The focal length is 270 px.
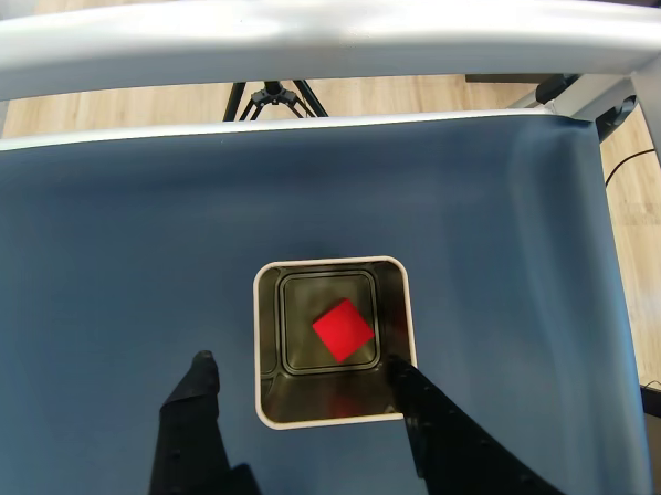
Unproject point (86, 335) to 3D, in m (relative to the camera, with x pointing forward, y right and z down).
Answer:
(0.214, -0.193, 0.070)

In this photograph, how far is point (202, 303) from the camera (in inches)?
8.49

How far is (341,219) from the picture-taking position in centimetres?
21.7

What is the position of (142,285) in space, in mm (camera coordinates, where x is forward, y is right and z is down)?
(215, -149, 30)

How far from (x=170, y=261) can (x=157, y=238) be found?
0.021 m

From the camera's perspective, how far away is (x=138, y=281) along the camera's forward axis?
0.215 metres

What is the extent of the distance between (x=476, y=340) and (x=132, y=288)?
0.278m

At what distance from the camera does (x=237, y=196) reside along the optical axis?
216mm

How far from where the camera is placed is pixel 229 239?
0.216m

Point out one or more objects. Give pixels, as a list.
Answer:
- tin (269, 401)
- red cube (343, 329)

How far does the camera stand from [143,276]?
0.215 m

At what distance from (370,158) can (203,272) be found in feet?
0.527

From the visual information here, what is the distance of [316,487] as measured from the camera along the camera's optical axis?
0.681 feet

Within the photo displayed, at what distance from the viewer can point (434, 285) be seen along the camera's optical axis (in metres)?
0.218

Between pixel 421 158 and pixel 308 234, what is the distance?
0.358 ft
